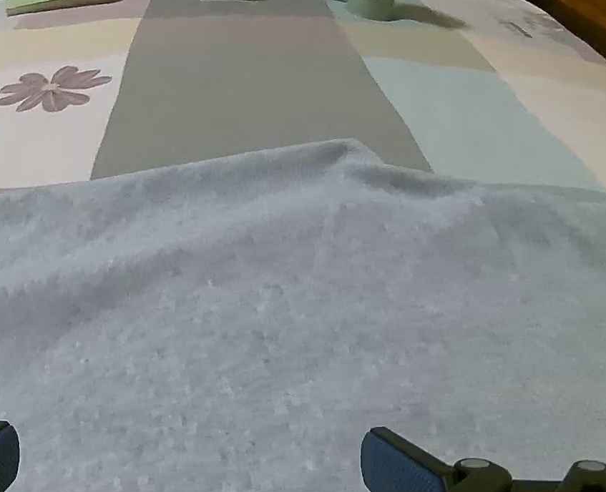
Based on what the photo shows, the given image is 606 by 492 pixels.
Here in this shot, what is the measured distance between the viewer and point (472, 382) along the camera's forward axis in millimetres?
240

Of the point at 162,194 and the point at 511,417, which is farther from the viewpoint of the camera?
the point at 162,194

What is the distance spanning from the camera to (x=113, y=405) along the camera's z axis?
0.209 m

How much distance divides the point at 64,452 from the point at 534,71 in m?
0.662

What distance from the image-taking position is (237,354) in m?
0.238

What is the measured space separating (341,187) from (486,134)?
19.4cm

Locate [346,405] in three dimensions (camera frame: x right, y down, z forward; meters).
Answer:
(0.020, 0.068, 0.223)

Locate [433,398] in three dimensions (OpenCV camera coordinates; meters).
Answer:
(0.061, 0.067, 0.230)

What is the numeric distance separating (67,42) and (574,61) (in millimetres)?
699

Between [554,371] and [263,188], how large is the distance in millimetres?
202

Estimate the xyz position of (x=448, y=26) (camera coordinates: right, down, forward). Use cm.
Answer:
(21.8, -31.2, 69.8)

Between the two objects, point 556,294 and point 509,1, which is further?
point 509,1

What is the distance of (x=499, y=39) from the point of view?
0.699m

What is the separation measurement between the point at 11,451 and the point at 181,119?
1.114 ft

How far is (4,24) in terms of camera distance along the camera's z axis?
601 millimetres

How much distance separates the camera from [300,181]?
1.115 feet

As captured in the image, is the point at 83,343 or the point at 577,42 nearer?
the point at 83,343

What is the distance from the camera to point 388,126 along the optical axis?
0.435 meters

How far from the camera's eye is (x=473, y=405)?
9.03 inches

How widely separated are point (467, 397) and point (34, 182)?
0.304m

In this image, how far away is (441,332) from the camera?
0.262 m

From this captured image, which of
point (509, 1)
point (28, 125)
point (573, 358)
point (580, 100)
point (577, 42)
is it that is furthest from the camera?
point (509, 1)

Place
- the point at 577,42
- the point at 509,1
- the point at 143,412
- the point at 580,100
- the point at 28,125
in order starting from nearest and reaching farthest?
the point at 143,412
the point at 28,125
the point at 580,100
the point at 577,42
the point at 509,1
